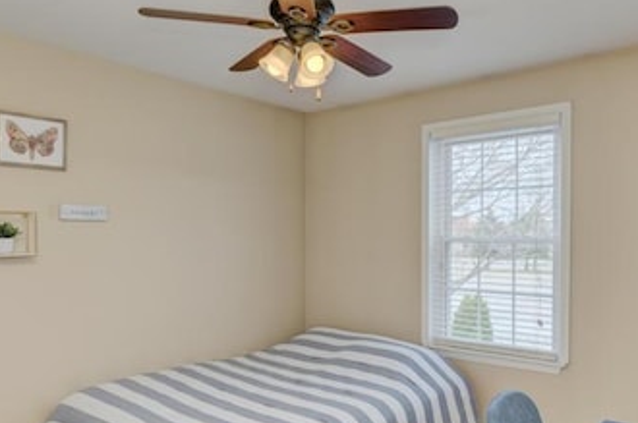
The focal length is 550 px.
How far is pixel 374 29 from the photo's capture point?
6.46 ft

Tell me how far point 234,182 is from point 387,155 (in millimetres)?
1110

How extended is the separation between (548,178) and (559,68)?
63 centimetres

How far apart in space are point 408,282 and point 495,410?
2280 mm

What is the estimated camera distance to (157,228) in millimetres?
3536

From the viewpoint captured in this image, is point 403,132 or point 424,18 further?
point 403,132

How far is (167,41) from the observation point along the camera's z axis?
9.76 feet

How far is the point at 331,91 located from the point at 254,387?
2.01m

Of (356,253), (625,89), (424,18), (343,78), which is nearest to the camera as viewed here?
(424,18)

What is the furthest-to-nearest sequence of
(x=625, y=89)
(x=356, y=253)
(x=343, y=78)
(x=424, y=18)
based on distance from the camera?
(x=356, y=253) > (x=343, y=78) > (x=625, y=89) > (x=424, y=18)

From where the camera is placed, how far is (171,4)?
8.15ft

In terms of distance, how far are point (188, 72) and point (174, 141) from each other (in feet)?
1.49

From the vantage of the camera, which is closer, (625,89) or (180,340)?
(625,89)

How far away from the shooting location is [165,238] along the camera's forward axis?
357 centimetres

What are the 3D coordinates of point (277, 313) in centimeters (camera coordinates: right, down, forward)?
(-32, 80, 426)

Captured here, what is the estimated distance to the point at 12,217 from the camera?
2.93 m

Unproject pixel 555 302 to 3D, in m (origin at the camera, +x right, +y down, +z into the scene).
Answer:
(1.38, 0.53, 3.14)

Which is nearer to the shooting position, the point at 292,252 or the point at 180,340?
the point at 180,340

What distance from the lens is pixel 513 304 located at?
3.34 metres

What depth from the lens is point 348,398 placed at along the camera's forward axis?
2836 mm

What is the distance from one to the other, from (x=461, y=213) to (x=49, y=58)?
259 cm

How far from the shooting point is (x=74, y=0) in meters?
2.51

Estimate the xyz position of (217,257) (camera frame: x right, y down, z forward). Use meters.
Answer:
(-0.70, 0.33, 3.87)
